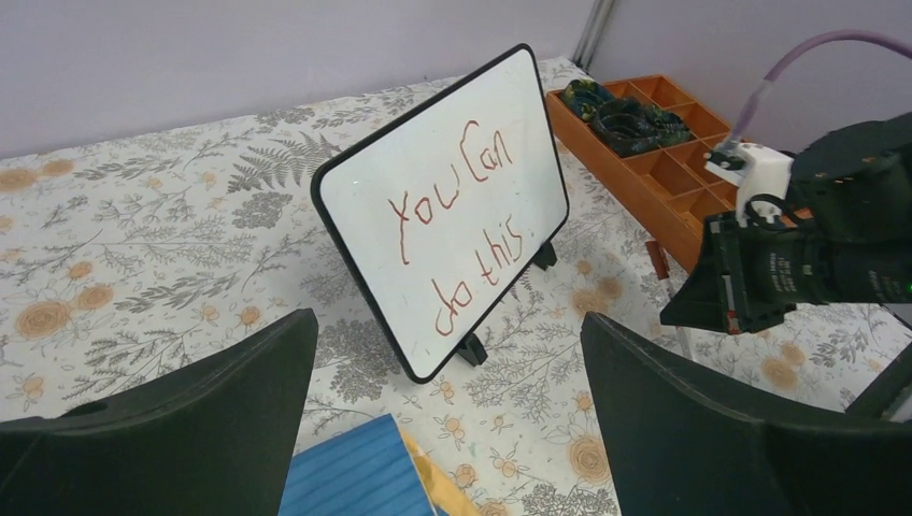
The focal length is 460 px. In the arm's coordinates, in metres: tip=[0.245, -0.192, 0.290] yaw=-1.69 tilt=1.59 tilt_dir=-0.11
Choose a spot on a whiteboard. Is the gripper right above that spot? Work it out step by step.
Whiteboard: pixel (441, 203)
Spot straight below the gripper: below the image
Gap right in the image ≈ 0.008 m
Gap up in the image ≈ 0.217 m
Image right, in the arm's axes = (cos(yaw), sin(yaw)) = (cos(-1.69), sin(-1.69)) = (-0.119, -0.993)
Image up, in the arm's axes = (-sin(yaw), cos(yaw)) = (0.993, -0.119)
Move = gap right × image right + gap up × image up = 0.008 × (-0.119, -0.993) + 0.217 × (0.993, -0.119) = (0.215, -0.034) m
New position = tip + move = (0.245, -0.192) + (0.215, -0.034) = (0.460, -0.226) m
Distance to move = √(0.215² + (-0.034)²) = 0.218 m
Lined up (within 0.02 m)? 0.218 ≥ 0.02, so no
